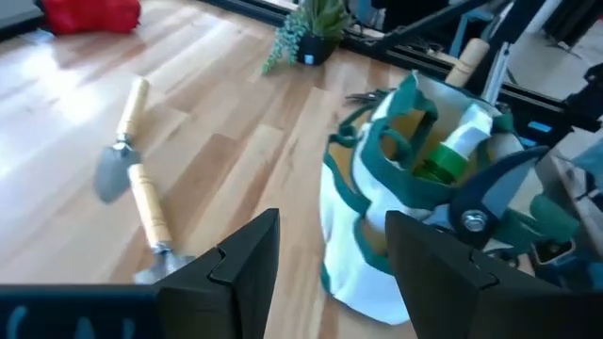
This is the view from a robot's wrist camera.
camera to the spot at (420, 132) distance pls
[m] A rough figure will do. 0.27
From the camera, how far is the spot at (26, 38) in m? A rough figure will do. 0.43
Determine whether the spot at (91, 256) is positioned at a distance of less than 0.1 meters from the camera. True or false? false
Give the depth of the spot at (46, 132) relative to the camera. [m] A rough figure will do. 0.32
Which of the spot at (148, 324) and the spot at (23, 228) is at the front, depth-wise? spot at (148, 324)
camera to the spot at (236, 274) distance pls
[m] A rough figure will do. 0.06
